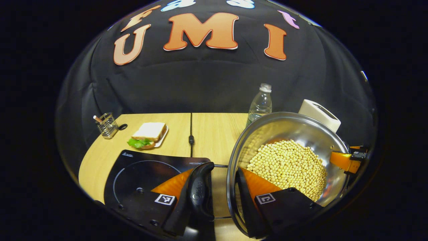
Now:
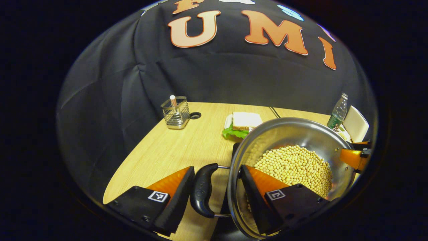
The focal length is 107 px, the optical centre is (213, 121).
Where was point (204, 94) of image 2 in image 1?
[138, 104]
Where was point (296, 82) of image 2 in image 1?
[223, 78]
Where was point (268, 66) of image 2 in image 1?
[187, 68]
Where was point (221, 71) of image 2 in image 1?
[147, 82]
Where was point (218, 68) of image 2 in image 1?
[144, 79]
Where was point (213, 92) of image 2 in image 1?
[144, 101]
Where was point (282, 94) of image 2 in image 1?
[209, 94]
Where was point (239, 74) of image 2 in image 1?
[161, 81]
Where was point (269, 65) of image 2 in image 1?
[188, 66]
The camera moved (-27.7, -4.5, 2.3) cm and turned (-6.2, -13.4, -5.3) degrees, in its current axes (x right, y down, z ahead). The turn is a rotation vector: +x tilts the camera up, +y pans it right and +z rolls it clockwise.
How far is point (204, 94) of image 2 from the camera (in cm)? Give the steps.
In image 1: (138, 104)
Lens distortion: too large to triangulate
Depth by eye ≈ 62.9 cm
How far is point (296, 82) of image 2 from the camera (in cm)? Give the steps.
In image 1: (223, 78)
Lens distortion: too large to triangulate
Depth by eye ≈ 43.7 cm
